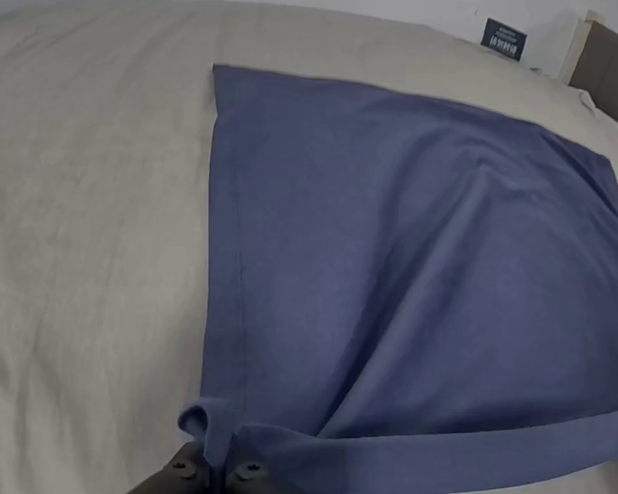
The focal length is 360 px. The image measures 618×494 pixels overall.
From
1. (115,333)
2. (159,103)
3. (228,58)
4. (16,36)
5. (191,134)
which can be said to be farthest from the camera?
(16,36)

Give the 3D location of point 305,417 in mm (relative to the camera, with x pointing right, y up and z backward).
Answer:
(1, -81, -162)

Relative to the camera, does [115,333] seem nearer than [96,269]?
Yes

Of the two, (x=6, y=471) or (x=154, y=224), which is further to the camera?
(x=154, y=224)

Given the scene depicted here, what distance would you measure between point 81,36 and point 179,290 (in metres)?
0.612

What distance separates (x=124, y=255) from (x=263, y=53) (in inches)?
15.74

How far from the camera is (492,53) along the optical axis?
1018 mm

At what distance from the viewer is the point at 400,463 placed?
14.4 cm

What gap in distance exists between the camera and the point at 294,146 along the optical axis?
12.47 inches

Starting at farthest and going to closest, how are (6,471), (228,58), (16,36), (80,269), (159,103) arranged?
(16,36), (228,58), (159,103), (80,269), (6,471)

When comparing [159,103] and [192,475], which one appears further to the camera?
[159,103]

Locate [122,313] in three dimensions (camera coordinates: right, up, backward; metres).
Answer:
(-0.101, -0.036, -0.176)

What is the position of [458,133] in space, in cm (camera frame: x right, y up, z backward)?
(18.8, 14.0, -41.9)

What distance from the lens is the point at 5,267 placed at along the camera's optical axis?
17.5 centimetres

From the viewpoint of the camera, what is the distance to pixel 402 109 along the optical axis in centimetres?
42.6

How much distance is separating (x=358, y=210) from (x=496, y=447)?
0.598 ft

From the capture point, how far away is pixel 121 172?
0.834 ft

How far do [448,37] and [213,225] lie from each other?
109.3cm

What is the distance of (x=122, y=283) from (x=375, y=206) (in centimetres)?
19.0

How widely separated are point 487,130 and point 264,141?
31.4cm

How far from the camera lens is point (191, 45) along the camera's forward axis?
0.474 m

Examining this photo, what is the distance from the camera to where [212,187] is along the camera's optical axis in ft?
0.850

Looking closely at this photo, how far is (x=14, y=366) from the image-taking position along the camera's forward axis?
0.137 meters
